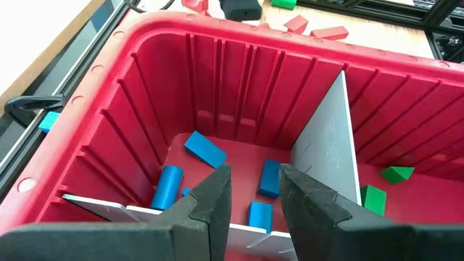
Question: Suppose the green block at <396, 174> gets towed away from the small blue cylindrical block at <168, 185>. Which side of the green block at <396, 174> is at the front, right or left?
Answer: right

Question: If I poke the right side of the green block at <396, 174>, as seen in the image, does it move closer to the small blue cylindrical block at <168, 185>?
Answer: yes

